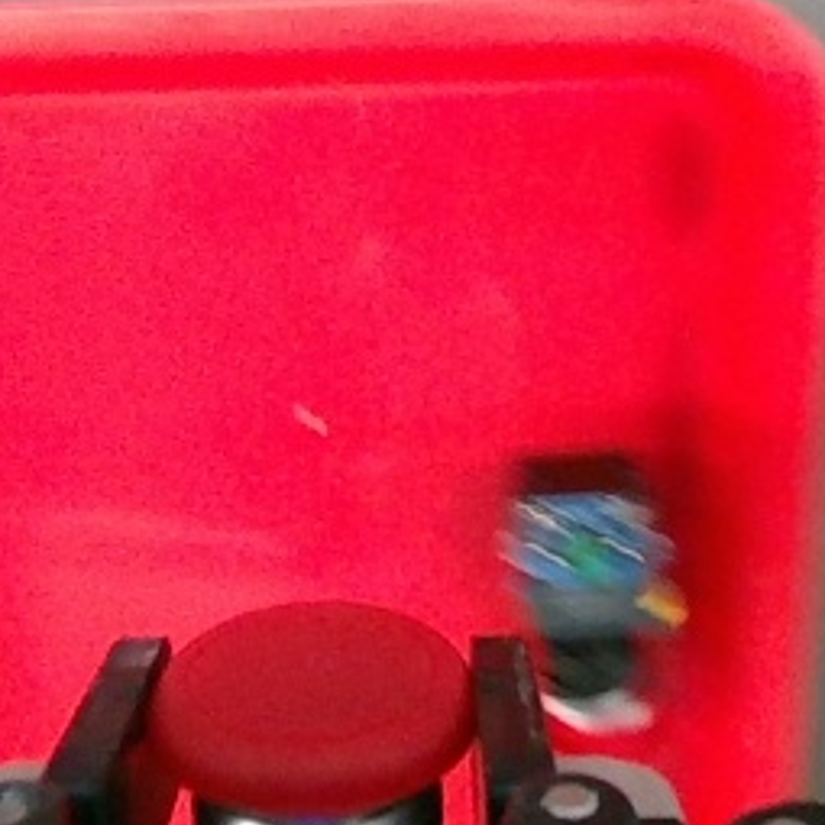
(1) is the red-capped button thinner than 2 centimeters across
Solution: No
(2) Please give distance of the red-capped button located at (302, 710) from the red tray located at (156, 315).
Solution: 20.0 centimeters
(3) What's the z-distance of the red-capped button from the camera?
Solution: 13.9 centimeters
